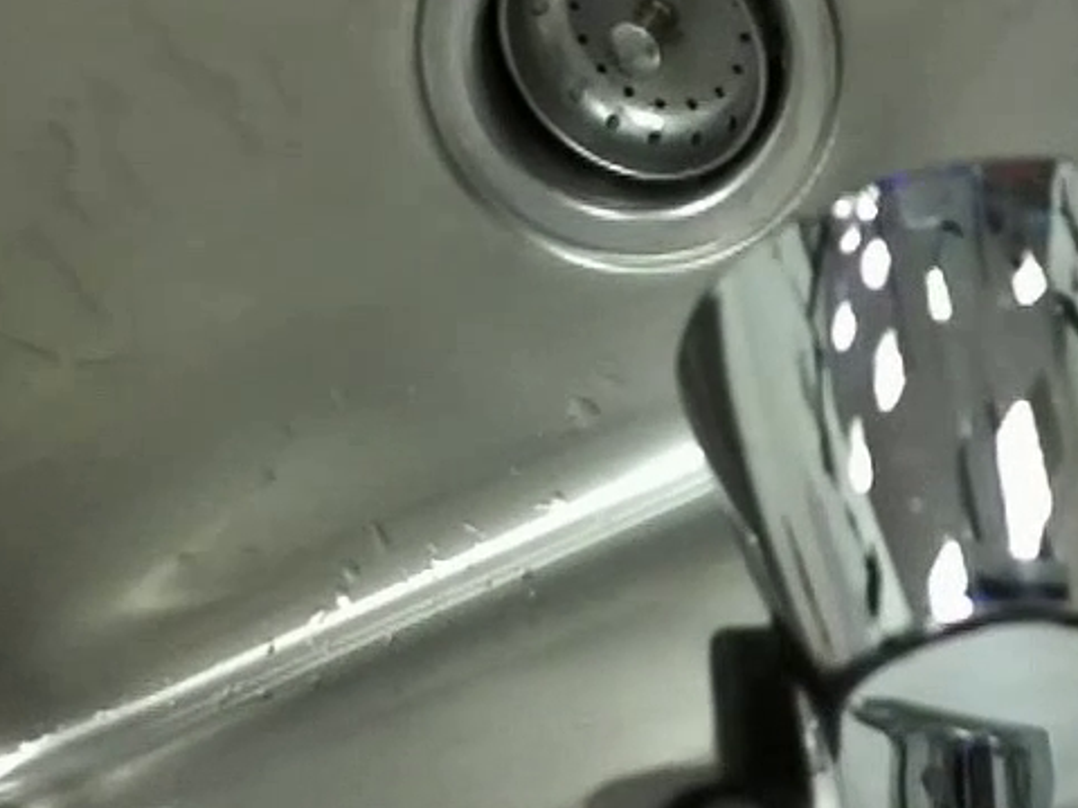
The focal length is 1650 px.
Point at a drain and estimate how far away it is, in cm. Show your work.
Pixel: (629, 10)
Opposite edges: (422, 70), (836, 47)
Span in pixels = √((836 - 422)² + (70 - 47)²) = 415 px
Actual span ≈ 11.2 cm
Distance = focal length · actual span / span in pixels = 1650 · 11.2 / 415 = 44.5 cm
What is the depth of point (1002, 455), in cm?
14.5
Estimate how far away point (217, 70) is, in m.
0.451
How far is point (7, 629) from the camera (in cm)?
57.2
